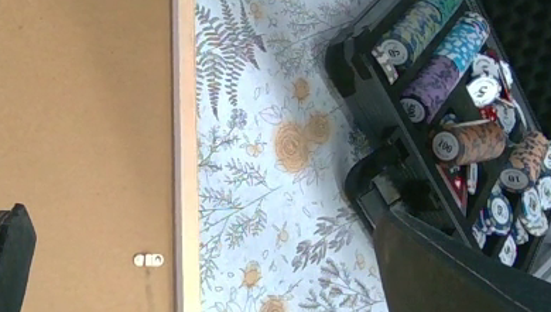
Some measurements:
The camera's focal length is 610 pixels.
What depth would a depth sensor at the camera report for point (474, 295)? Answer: about 9.8 cm
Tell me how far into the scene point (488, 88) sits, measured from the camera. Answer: about 65.9 cm
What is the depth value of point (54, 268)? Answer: about 36.8 cm
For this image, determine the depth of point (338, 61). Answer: about 55.8 cm
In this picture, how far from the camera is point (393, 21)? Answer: about 57.5 cm
